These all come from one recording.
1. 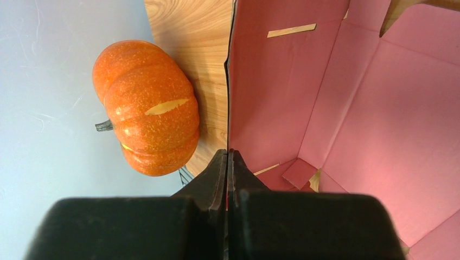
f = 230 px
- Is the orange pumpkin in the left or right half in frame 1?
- Left
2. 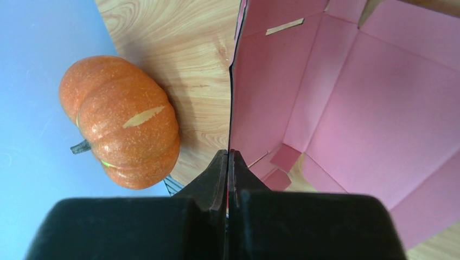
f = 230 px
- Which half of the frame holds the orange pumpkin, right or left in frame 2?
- Left
